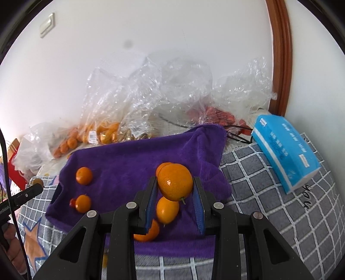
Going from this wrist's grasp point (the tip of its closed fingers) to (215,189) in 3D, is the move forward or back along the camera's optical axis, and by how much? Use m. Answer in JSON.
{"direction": "forward", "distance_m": 0.032}

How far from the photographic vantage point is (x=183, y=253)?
122mm

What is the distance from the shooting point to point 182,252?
0.120 m

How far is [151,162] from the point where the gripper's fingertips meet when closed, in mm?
144

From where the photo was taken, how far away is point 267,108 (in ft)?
1.349

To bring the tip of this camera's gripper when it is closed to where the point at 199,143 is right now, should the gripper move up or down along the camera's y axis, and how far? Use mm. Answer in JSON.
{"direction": "up", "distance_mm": 42}

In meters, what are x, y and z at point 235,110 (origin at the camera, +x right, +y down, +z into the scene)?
(0.161, -0.097, 0.320)

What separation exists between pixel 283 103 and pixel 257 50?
215 mm

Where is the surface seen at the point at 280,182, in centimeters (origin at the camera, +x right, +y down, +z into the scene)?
(18.3, 6.1, 17.0)

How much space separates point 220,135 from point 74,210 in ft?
1.125

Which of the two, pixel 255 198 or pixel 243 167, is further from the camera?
pixel 243 167

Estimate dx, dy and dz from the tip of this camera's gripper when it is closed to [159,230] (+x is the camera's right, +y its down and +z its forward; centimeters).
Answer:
(-2.4, 8.4, 3.2)

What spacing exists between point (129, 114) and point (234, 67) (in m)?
0.343

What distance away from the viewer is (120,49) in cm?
28.0

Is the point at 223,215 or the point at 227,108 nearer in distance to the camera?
the point at 223,215

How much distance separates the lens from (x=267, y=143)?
0.208 meters

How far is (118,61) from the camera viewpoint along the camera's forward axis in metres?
0.303

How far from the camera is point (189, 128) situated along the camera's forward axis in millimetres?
302

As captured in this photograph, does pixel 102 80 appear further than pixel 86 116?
No

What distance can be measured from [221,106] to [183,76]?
6.30 inches

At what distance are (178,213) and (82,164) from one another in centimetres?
26.4

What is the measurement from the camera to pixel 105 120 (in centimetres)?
33.8

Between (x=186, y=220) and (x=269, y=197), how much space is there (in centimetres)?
13.4

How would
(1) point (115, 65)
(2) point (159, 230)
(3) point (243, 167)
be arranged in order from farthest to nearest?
1. (1) point (115, 65)
2. (3) point (243, 167)
3. (2) point (159, 230)

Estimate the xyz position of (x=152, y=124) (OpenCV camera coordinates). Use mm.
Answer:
(-53, -51, 302)

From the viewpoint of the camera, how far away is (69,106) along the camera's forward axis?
36.7cm

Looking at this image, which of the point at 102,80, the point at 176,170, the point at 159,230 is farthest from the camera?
the point at 102,80
